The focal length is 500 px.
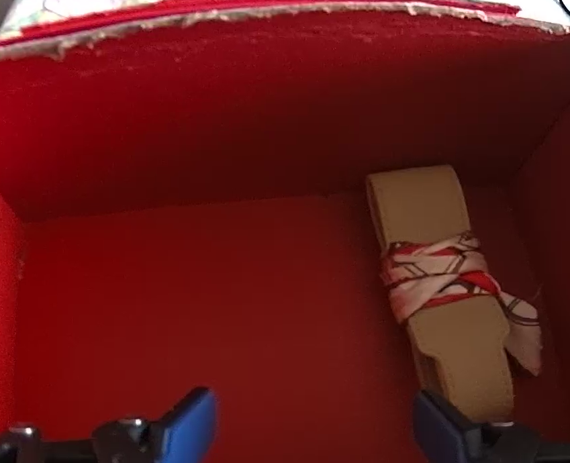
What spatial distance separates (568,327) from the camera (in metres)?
0.219

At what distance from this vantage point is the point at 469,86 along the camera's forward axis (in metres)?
0.195

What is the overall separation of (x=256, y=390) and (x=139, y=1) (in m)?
0.296

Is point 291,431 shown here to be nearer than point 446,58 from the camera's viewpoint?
No

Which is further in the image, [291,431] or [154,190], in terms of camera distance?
[154,190]

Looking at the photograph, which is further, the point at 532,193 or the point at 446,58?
the point at 532,193

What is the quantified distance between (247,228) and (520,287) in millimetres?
148

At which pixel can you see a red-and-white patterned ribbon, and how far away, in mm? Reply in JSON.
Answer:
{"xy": [439, 277], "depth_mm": 212}

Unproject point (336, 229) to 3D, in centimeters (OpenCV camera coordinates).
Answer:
(2.6, -0.1, 25.6)

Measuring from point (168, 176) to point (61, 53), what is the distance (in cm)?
9.1

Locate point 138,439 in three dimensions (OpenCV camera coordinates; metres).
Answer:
(-0.031, 0.043, 0.095)

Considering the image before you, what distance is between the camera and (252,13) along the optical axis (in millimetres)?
153

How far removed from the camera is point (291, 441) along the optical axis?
20.7 cm

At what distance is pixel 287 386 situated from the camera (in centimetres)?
21.9

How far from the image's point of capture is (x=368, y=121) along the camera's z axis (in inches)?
8.32

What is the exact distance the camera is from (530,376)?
0.713 ft

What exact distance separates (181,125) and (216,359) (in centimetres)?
10.6

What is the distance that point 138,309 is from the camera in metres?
0.233
